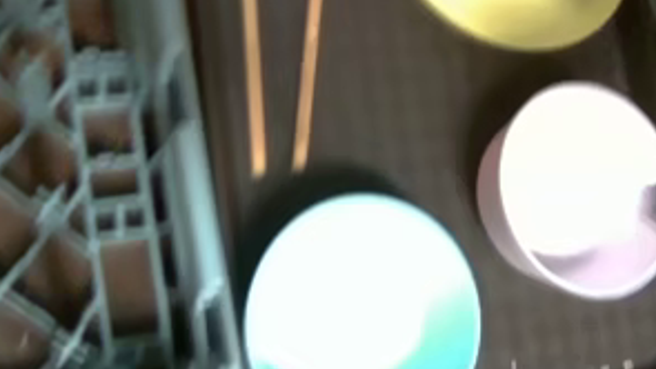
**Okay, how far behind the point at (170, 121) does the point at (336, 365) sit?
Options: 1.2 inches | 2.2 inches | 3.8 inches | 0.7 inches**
3.8 inches

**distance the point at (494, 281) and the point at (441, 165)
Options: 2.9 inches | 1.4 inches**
2.9 inches

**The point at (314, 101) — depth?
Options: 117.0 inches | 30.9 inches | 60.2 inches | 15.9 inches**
15.9 inches

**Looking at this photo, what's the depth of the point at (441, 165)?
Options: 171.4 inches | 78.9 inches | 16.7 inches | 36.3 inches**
16.7 inches

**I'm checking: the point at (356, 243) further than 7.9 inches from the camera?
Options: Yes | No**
Yes

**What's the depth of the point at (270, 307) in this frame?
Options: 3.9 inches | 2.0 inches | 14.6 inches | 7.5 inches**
14.6 inches

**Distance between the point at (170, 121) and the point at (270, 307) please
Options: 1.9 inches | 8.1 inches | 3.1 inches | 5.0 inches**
5.0 inches

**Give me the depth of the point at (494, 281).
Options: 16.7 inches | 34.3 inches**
16.7 inches

